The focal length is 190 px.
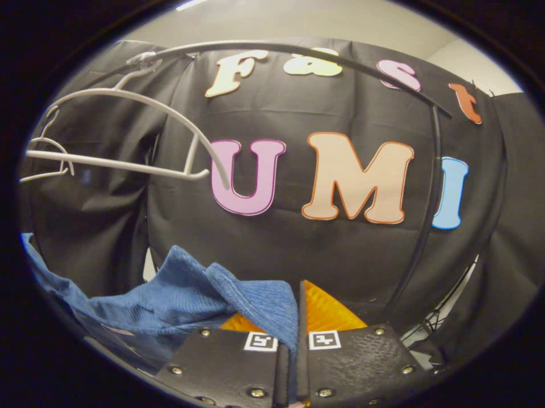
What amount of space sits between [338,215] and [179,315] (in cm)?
52.6

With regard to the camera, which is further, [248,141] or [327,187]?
[248,141]

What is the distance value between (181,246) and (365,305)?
2.597 ft

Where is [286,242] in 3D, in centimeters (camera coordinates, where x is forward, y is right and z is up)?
(58.5, 4.7, -14.6)

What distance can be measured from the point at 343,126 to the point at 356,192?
251 millimetres

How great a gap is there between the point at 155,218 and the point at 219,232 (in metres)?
0.352

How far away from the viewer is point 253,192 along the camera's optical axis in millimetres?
613

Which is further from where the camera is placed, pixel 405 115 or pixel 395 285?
pixel 395 285

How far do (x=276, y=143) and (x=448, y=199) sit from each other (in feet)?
2.183

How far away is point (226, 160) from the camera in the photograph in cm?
63.0

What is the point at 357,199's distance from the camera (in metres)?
0.518

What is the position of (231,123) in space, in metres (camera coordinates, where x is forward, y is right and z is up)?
(0.619, -0.164, 0.349)

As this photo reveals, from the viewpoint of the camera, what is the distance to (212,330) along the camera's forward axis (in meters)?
0.066

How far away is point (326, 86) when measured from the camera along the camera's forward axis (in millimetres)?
510

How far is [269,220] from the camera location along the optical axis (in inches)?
23.46

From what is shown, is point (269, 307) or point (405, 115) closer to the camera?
point (269, 307)

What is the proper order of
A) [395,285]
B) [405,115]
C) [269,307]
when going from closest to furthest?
[269,307], [405,115], [395,285]

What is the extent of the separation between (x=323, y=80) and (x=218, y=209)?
67.8 centimetres

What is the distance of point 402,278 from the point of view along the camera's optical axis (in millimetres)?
496

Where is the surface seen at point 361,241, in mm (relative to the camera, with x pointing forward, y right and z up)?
(531, 290, -139)

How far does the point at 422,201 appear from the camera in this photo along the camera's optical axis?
463 millimetres

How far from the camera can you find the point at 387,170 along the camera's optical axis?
0.477 m

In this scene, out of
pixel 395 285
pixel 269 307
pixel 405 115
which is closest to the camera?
pixel 269 307
